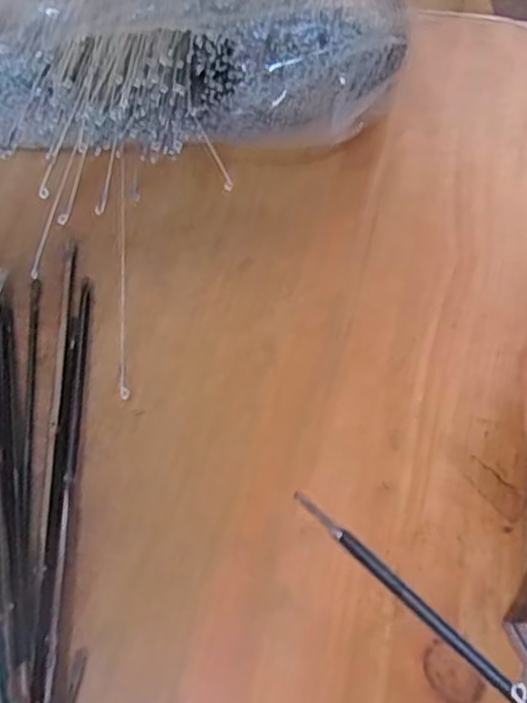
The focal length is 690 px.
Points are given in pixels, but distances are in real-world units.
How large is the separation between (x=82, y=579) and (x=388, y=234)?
0.625 ft

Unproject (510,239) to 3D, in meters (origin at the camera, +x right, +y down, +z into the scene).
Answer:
(0.111, -0.050, 0.302)

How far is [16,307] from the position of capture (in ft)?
0.999

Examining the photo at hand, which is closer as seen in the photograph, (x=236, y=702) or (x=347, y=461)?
(x=236, y=702)

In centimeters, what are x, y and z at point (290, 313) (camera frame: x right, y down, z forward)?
(1.2, -1.6, 29.3)

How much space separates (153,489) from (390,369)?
10.4 centimetres

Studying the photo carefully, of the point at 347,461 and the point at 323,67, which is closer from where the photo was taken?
the point at 347,461

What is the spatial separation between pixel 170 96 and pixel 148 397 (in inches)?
4.90

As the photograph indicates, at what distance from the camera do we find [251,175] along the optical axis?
0.326 meters

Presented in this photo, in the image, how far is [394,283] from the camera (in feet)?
0.984

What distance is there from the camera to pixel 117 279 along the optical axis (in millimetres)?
307

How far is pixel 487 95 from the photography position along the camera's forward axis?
0.347m

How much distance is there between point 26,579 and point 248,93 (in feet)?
0.721

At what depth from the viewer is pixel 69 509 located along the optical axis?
25.8 cm

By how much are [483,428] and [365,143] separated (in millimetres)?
155

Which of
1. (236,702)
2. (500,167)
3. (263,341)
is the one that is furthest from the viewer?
(500,167)

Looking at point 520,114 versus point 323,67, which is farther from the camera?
point 520,114

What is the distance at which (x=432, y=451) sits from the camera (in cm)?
25.8

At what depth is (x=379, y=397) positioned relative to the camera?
0.890 ft

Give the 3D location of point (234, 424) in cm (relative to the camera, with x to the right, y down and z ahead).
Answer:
(-1.1, 2.8, 26.5)

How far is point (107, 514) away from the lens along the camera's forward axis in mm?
258

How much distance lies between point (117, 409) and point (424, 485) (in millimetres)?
123

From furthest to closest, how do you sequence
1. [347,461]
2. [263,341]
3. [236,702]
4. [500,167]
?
[500,167] > [263,341] > [347,461] > [236,702]
